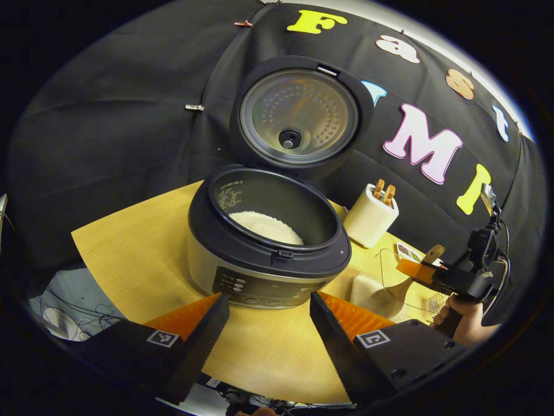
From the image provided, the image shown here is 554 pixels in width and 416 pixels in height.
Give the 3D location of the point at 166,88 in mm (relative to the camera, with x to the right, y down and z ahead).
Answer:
(-479, -603, 533)

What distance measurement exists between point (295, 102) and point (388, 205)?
40.9 cm

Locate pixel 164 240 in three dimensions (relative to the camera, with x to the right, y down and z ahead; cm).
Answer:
(-21.5, 7.0, 30.1)

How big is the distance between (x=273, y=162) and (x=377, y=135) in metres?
0.609

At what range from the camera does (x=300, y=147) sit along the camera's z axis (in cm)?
32.2

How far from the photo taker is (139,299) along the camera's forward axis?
0.180 meters

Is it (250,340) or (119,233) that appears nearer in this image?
(250,340)

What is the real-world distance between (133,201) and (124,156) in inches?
9.97

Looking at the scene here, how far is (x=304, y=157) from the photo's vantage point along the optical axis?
13.08 inches

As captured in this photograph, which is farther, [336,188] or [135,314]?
[336,188]

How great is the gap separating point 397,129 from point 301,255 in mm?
795

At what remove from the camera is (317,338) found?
0.219 metres

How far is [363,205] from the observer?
0.481 m

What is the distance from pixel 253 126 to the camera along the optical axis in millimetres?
300

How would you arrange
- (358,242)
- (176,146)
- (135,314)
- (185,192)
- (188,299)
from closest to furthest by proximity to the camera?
(135,314) → (188,299) → (185,192) → (358,242) → (176,146)

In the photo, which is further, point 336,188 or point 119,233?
point 336,188

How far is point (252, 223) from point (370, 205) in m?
0.331

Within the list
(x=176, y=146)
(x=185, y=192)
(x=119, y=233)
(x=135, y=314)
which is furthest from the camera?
(x=176, y=146)

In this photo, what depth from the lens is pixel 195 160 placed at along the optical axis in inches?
35.89

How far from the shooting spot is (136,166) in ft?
2.053

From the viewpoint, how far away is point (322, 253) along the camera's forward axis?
204 mm

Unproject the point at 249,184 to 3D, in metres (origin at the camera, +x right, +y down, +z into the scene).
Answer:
(-0.052, -0.051, 0.338)

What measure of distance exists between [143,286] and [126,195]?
2.225 ft
